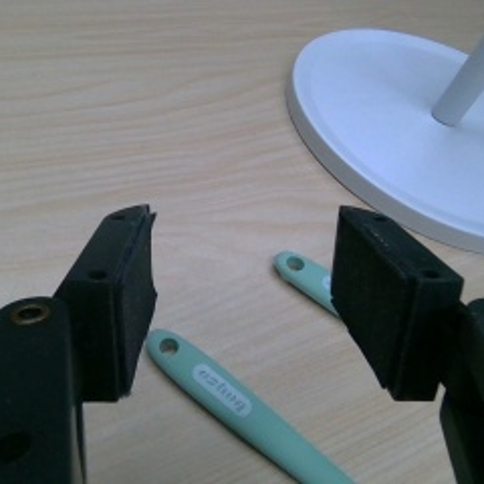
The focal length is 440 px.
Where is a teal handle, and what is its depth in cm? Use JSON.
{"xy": [210, 386], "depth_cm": 15.6}
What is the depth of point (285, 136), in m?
0.261
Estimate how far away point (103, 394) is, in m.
0.084
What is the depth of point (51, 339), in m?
0.067
